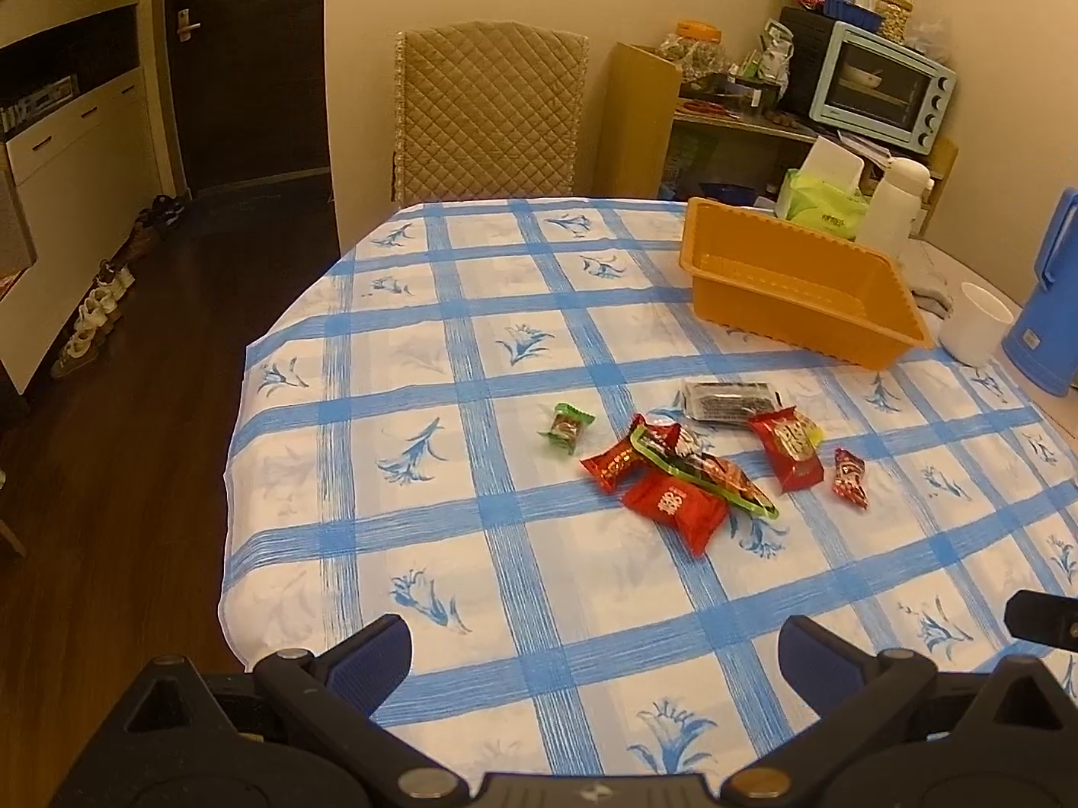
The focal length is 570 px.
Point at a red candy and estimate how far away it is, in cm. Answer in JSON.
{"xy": [675, 503], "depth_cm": 37.3}
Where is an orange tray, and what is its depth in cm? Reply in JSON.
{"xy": [772, 266], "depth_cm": 65.3}
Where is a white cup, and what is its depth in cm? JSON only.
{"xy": [980, 321], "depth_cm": 55.4}
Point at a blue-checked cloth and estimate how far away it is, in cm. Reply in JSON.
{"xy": [395, 476], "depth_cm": 38.5}
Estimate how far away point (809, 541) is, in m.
0.40
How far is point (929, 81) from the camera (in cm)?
104.9
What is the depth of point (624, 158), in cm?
125.5
